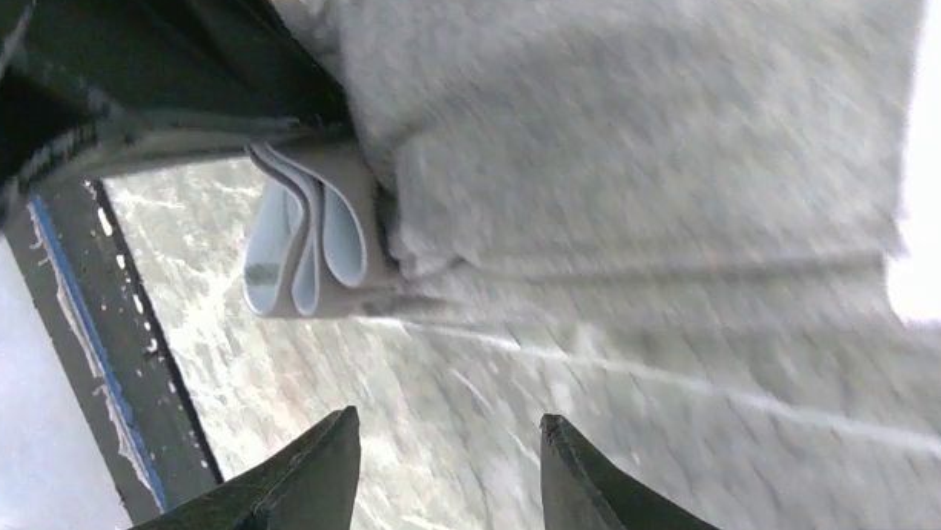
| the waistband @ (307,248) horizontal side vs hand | left |
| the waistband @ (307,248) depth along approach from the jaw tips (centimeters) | 5 |
